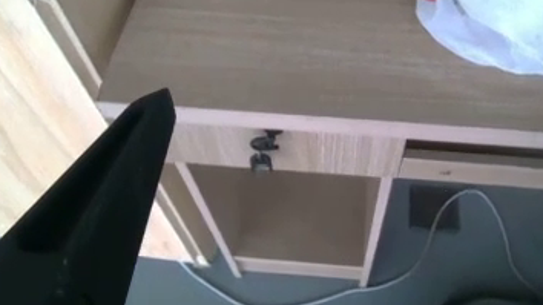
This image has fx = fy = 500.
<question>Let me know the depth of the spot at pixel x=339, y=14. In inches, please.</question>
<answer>The distance between the lens and the spot at pixel x=339, y=14 is 22 in.</answer>
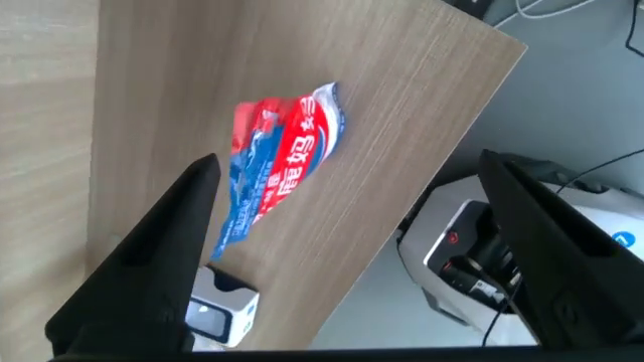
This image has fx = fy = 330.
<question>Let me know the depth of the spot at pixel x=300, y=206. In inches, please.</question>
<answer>The distance between the lens and the spot at pixel x=300, y=206 is 18 in.</answer>
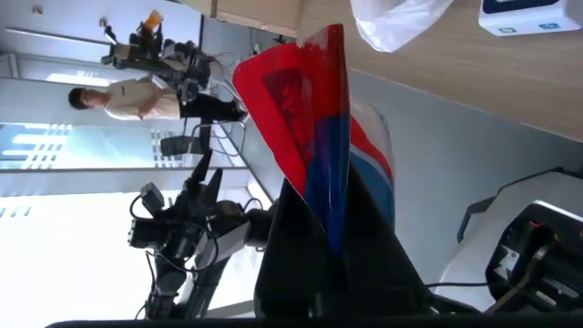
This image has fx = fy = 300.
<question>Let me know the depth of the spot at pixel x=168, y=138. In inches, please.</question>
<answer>The distance between the lens and the spot at pixel x=168, y=138 is 146 in.</answer>
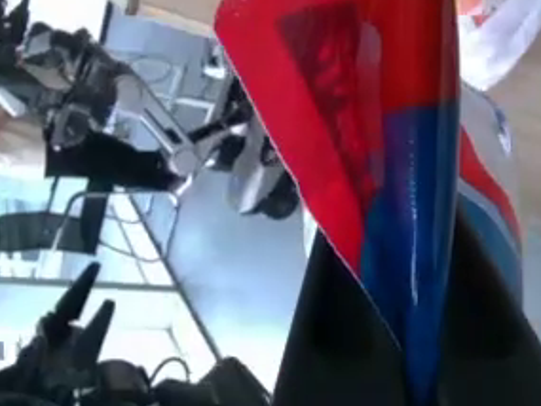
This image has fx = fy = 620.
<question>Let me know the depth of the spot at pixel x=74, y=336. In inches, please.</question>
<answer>The distance between the lens and the spot at pixel x=74, y=336 is 27 in.</answer>
